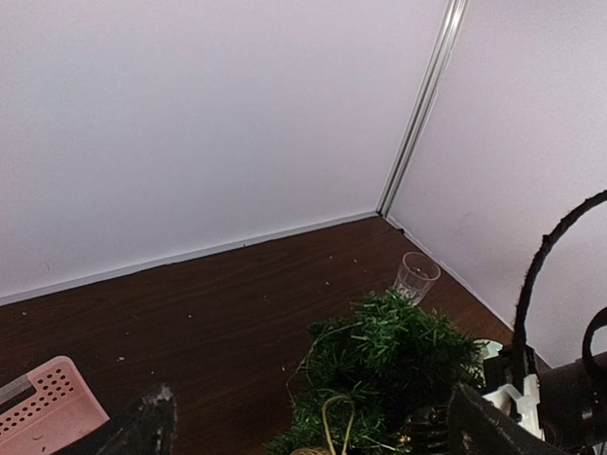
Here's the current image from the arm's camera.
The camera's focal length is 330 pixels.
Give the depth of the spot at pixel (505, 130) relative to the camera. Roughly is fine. 64 centimeters
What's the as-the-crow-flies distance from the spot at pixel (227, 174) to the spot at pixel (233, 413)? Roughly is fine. 42 centimeters
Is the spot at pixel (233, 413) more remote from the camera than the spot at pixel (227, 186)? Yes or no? no
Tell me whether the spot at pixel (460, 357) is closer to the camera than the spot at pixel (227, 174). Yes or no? yes
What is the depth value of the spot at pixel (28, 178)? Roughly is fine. 38 centimeters
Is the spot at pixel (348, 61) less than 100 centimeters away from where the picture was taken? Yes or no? yes
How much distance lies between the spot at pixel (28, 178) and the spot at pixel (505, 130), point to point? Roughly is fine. 94 centimeters
